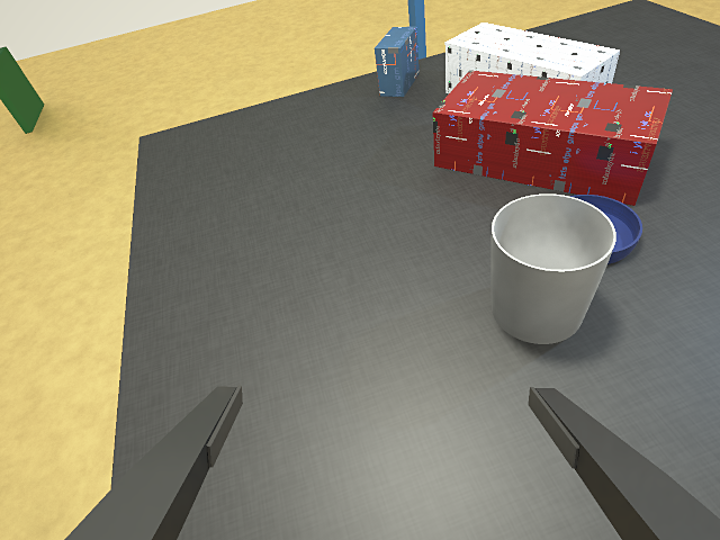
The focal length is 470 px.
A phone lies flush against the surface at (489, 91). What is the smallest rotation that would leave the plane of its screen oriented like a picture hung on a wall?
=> About 90 degrees
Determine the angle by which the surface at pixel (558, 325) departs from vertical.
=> About 4 degrees
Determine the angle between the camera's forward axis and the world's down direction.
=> About 45 degrees
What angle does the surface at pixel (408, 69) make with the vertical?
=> About 0 degrees
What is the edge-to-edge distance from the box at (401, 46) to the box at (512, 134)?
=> About 5.8 in
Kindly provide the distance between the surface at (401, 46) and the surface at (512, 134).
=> About 12.1 in
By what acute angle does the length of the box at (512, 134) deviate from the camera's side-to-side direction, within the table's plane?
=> About 31 degrees
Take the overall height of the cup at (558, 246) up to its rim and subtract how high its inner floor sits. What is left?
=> About 3.9 in
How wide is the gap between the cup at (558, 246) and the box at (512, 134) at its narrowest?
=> About 5.7 in
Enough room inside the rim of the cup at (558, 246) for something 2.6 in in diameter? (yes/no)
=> Yes
